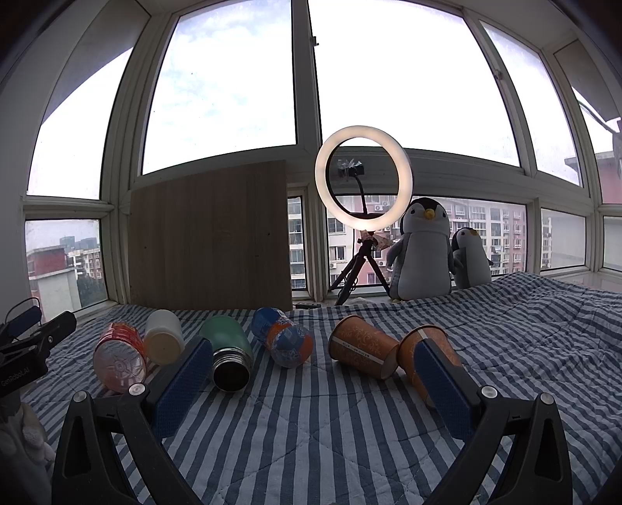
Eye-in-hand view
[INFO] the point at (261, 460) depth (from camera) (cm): 16
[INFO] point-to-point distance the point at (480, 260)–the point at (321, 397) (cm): 61
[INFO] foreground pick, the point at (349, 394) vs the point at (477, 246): point at (349, 394)
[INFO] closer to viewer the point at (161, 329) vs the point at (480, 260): point at (161, 329)
